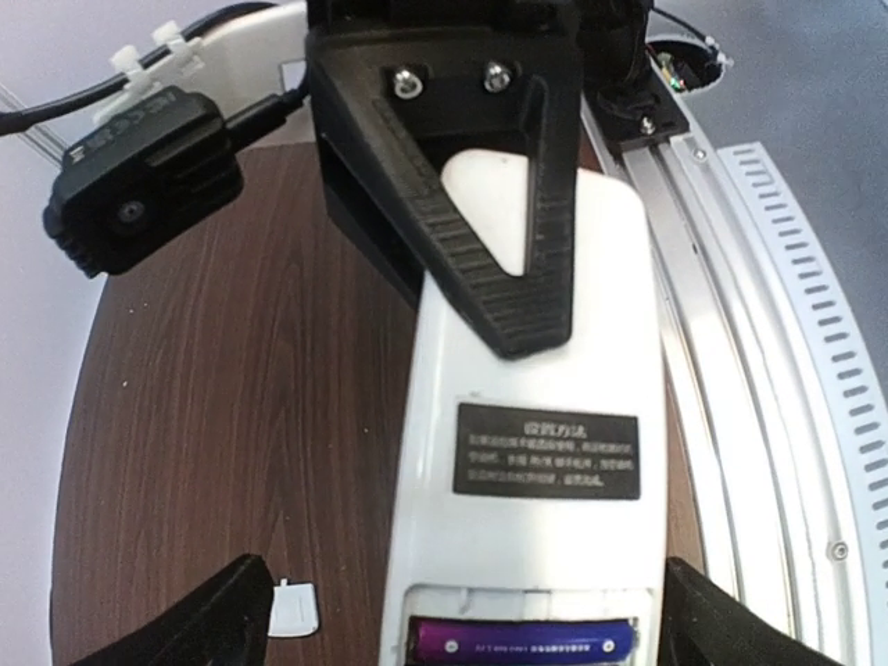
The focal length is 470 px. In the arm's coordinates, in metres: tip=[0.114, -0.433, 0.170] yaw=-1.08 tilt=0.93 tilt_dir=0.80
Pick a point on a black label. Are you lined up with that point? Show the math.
Black label: pixel (547, 450)
Going straight down, the gripper lands at: (461, 589)
Error right in the picture ≈ 0.023 m
Error up in the picture ≈ 0.026 m
Picture right, in the arm's axes = (cos(yaw), sin(yaw)) = (cos(-1.08), sin(-1.08)) = (0.471, -0.882)
Picture up, in the arm's axes = (-sin(yaw), cos(yaw)) = (0.882, 0.471)
Move = error right × picture right + error up × picture up = 0.023 × (0.471, -0.882) + 0.026 × (0.882, 0.471) = (0.034, -0.008) m
Goal = tip + move = (0.114, -0.433) + (0.034, -0.008) = (0.148, -0.441) m
Distance to move = √(0.034² + (-0.008)²) = 0.035 m
Lined up (within 0.02 m)? 0.035 ≥ 0.02, so no
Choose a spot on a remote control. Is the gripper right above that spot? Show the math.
Remote control: pixel (555, 375)
Going straight down, the gripper lands at: (461, 589)
Error right in the picture ≈ 0.026 m
Error up in the picture ≈ 0.040 m
Picture right, in the arm's axes = (cos(yaw), sin(yaw)) = (cos(-1.08), sin(-1.08)) = (0.471, -0.882)
Picture up, in the arm's axes = (-sin(yaw), cos(yaw)) = (0.882, 0.471)
Move = error right × picture right + error up × picture up = 0.026 × (0.471, -0.882) + 0.040 × (0.882, 0.471) = (0.048, -0.004) m
Goal = tip + move = (0.114, -0.433) + (0.048, -0.004) = (0.162, -0.437) m
Distance to move = √(0.048² + (-0.004)²) = 0.048 m
Lined up (within 0.02 m)? 0.048 ≥ 0.02, so no
